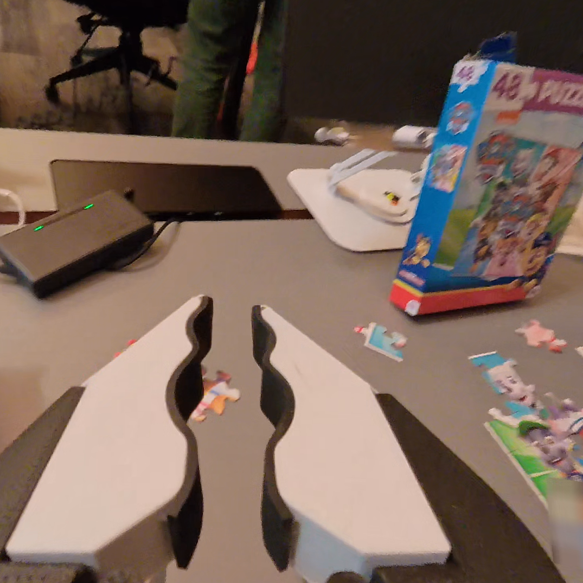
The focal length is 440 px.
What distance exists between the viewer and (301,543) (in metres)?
0.07

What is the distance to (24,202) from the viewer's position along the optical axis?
16.50 inches

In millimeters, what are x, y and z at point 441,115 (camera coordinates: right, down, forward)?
(123, -144, 414)

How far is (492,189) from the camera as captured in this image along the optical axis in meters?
0.43

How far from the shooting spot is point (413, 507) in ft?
0.23

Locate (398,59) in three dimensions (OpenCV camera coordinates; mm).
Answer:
(84, -186, 405)

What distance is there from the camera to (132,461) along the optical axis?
72 mm

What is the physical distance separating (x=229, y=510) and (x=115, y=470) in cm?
22.6

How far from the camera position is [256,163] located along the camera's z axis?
2.007 ft

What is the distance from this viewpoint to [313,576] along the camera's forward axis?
0.227 ft

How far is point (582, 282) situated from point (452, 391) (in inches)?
13.20

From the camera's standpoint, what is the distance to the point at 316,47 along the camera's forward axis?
1.208 ft

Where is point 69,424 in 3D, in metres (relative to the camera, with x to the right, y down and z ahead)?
(-0.044, 0.026, 0.078)

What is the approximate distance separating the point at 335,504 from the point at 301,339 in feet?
0.17

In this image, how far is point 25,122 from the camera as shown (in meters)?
1.79
